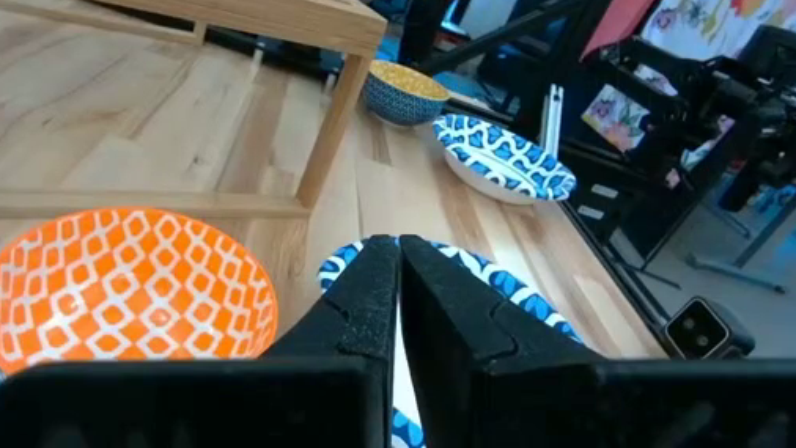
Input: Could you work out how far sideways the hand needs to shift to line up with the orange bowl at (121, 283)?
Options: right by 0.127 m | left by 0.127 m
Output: left by 0.127 m
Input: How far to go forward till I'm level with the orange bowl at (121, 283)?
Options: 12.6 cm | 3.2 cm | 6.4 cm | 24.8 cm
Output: 12.6 cm
